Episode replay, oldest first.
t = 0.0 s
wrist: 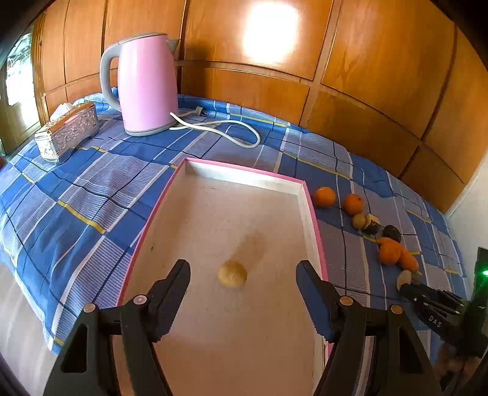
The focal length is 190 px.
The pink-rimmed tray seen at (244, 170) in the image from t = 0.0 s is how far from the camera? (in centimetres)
27.1 centimetres
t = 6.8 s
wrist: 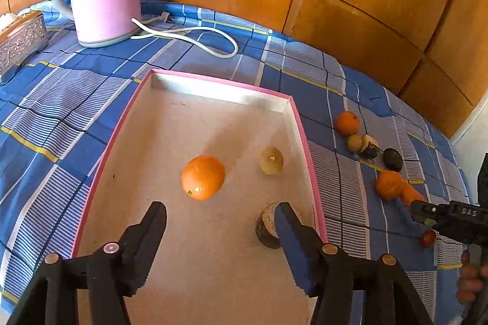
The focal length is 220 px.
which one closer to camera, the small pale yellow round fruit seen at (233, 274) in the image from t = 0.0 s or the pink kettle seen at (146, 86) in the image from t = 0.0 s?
The small pale yellow round fruit
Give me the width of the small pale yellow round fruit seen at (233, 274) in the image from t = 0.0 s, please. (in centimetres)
2.9 centimetres
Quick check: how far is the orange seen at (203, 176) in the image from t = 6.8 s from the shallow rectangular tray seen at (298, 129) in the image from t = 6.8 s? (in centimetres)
13.4 centimetres
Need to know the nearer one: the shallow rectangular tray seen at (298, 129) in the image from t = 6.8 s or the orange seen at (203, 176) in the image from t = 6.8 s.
The orange
